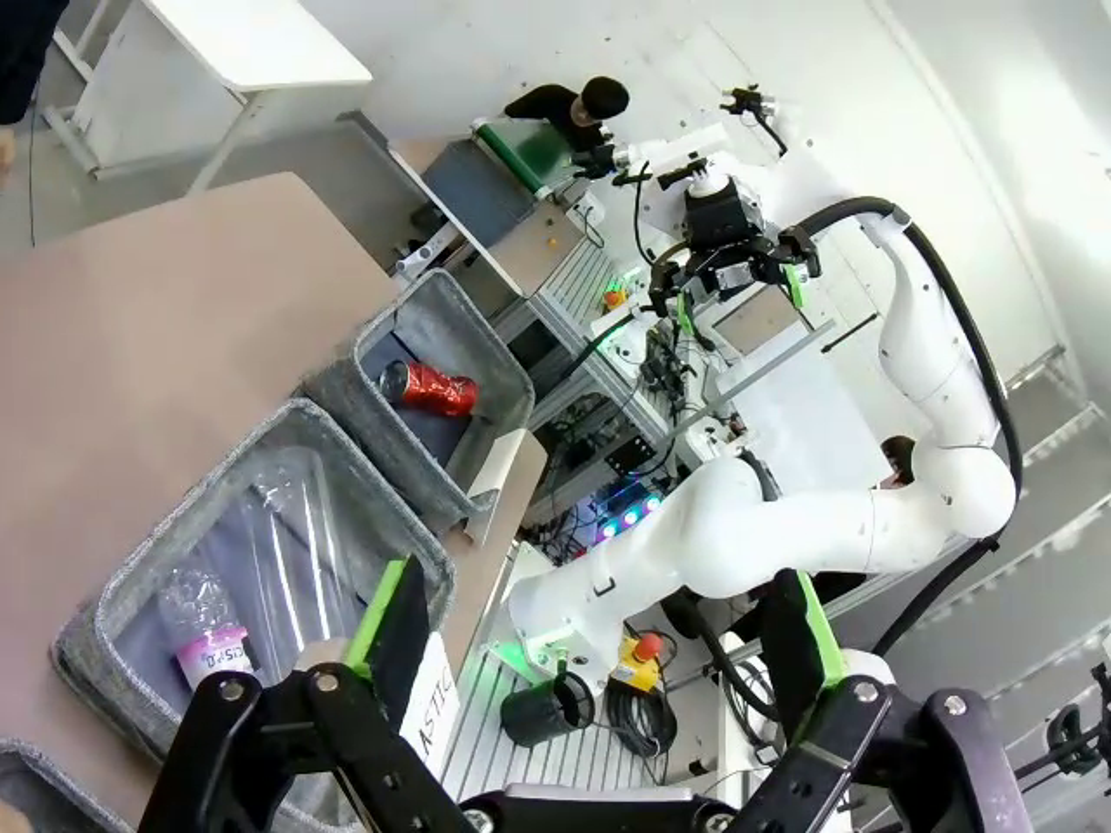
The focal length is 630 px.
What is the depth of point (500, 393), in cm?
86.6
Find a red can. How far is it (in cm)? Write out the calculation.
Location: (426, 387)
Opposite edges: (424, 410), (433, 368)
Apparent span = √((433 - 424)² + (410 - 368)²) = 43 px
Real span ≈ 5.5 cm
Depth = focal length × real span / apparent span = 630 × 5.5 / 43 = 80.6 cm
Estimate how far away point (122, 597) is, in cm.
35.2
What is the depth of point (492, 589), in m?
0.71
